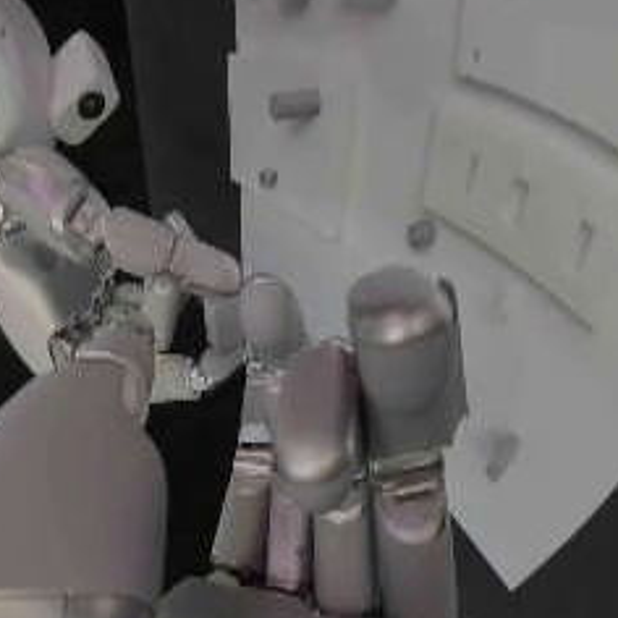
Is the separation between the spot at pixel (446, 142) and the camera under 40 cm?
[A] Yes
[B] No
A
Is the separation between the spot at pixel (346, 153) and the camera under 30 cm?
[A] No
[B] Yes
B
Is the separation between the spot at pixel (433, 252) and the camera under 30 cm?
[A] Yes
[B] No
A
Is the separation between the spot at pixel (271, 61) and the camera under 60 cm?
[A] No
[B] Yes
B
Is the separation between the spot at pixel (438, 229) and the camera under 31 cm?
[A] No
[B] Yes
B
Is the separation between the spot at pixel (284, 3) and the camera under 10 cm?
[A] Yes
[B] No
B
